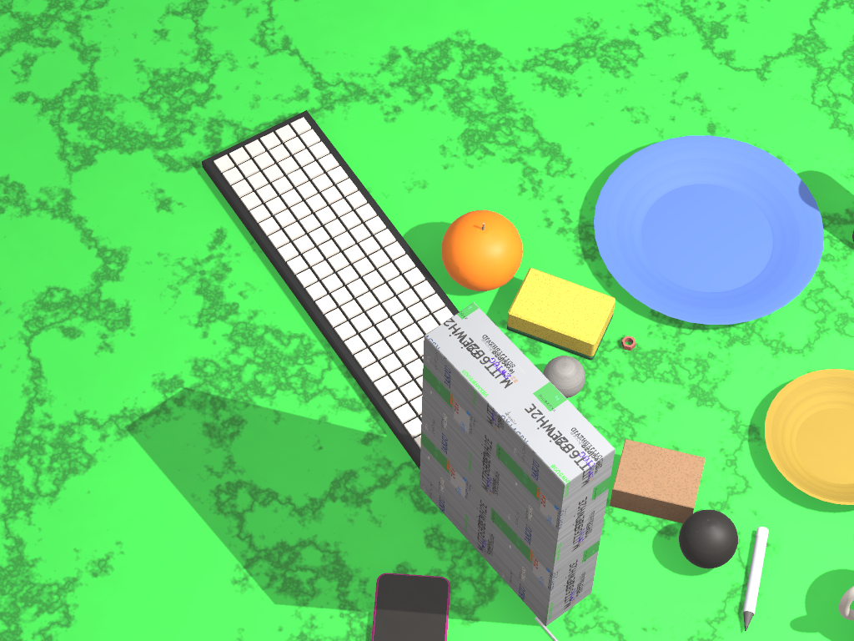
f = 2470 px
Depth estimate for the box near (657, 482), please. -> About 2.39 metres
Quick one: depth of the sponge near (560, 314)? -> About 2.50 metres
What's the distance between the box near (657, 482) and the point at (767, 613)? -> About 0.16 metres
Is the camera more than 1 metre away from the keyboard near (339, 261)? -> Yes
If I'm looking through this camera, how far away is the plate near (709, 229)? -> About 2.59 metres
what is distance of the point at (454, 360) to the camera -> About 2.18 metres
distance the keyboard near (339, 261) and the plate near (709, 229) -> About 0.39 metres
